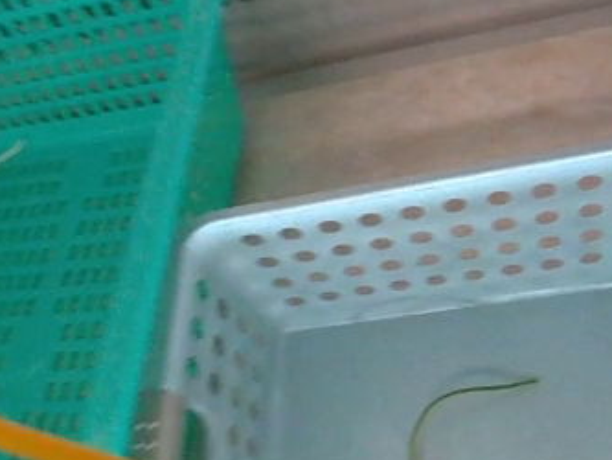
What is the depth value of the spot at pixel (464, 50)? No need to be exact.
About 390 mm
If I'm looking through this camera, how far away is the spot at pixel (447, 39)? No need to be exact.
About 401 mm
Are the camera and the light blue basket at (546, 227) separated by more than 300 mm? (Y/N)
N
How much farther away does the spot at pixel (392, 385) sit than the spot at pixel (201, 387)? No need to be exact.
About 42 mm
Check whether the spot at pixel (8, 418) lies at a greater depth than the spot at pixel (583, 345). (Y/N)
Y
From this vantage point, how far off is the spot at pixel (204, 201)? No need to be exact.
About 313 mm
